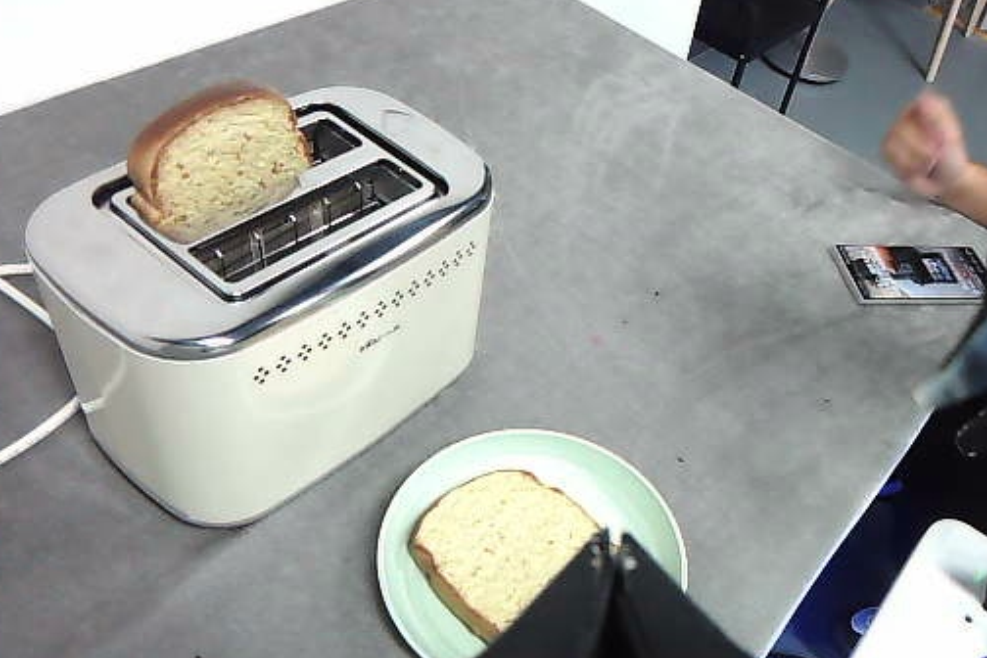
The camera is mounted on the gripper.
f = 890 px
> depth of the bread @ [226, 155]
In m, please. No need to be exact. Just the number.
0.50
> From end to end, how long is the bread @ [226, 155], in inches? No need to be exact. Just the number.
4
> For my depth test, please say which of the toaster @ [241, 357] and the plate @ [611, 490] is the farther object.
plate
